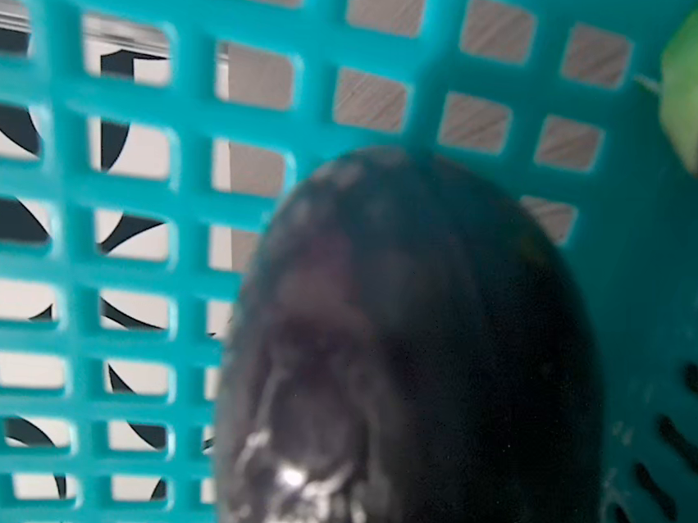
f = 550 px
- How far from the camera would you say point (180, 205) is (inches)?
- ~3.0 in.
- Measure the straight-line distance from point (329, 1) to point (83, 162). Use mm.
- ~35 mm.
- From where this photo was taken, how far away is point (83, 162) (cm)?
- ~7.5 cm.
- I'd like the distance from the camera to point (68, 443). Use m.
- ~0.095 m.
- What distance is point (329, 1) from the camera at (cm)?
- ~6.5 cm.
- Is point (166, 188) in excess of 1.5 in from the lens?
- Yes.
